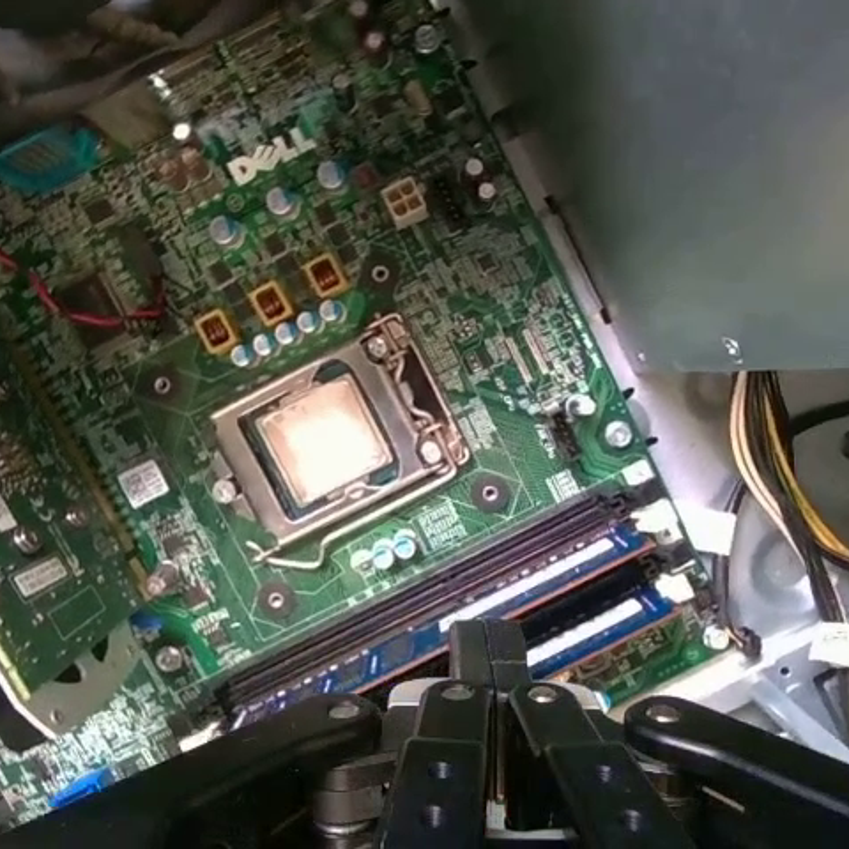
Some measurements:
Q1. How far does the processor socket near (x=349, y=437) sit from the motherboard near (x=252, y=379)? Answer in cm. Answer in JSON.
A1. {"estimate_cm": 3.5}

Q2. In the real world, how wide is the processor socket near (x=349, y=437)? Answer in cm. Answer in JSON.
A2. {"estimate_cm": 6.8}

